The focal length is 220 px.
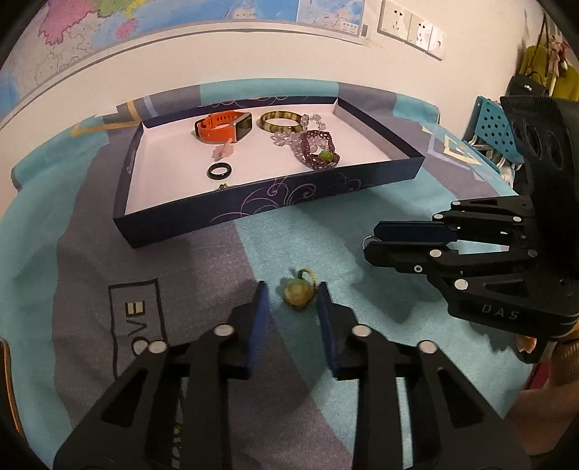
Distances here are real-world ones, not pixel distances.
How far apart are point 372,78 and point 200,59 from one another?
348 mm

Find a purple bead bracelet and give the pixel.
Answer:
(318,148)

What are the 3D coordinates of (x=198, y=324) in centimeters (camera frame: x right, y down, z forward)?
(-5.2, 5.1, 11.1)

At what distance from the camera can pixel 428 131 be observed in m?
0.37

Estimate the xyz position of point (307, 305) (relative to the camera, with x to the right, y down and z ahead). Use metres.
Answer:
(0.010, 0.043, 0.126)

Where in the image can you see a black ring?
(219,170)

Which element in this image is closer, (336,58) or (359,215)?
(359,215)

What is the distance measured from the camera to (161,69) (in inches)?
9.06

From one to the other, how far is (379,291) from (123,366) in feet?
0.55

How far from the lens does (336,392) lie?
94 mm

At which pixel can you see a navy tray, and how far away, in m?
(274,202), 0.165 m

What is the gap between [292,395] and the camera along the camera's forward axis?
92 mm

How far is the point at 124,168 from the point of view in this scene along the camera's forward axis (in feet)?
0.48

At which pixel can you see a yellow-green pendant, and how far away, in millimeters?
(298, 287), 122 millimeters

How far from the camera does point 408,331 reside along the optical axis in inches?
4.66

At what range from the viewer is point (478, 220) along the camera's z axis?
4.44 inches

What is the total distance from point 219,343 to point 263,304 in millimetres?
37

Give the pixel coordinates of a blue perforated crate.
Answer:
(496, 126)

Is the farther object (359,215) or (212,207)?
(359,215)

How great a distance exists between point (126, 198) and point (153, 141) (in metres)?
0.14

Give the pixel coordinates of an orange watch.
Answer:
(222, 126)

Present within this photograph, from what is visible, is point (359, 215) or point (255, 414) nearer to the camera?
point (255, 414)

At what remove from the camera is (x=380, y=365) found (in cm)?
5.6
